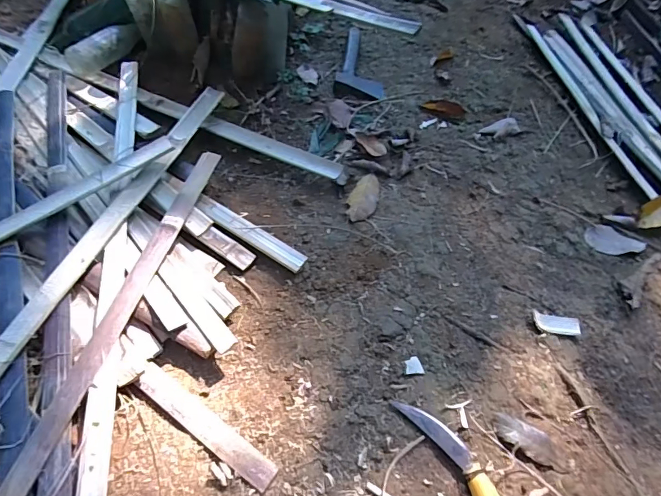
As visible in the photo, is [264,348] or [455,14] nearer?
[264,348]

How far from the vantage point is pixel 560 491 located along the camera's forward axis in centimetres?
53.6

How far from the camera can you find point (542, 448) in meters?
0.556

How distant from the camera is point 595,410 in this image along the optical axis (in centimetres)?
59.4

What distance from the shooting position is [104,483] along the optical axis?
475 mm

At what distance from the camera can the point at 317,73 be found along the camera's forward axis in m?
1.034

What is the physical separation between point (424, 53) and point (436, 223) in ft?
1.923

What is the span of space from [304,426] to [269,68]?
2.445 feet

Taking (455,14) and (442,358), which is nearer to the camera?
(442,358)

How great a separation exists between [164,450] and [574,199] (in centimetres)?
86.4

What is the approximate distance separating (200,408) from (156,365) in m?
0.087

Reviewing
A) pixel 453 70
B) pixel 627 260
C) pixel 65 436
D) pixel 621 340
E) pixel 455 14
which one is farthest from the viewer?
pixel 455 14

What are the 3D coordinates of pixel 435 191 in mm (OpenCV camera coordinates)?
(207, -111, 844)

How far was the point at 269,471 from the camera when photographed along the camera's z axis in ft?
1.691

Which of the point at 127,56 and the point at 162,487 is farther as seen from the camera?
the point at 127,56

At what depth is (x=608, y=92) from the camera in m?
1.107

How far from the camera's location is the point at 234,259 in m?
0.691

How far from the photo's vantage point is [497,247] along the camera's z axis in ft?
2.533

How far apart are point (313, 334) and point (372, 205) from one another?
0.279 m

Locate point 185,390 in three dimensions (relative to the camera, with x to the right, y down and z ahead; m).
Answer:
(-0.194, 0.190, 0.572)

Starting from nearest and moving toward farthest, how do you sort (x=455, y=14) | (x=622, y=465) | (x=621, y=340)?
(x=622, y=465)
(x=621, y=340)
(x=455, y=14)

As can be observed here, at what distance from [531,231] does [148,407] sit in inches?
27.69

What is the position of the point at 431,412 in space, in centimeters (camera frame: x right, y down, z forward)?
(13.5, 22.1, 57.4)
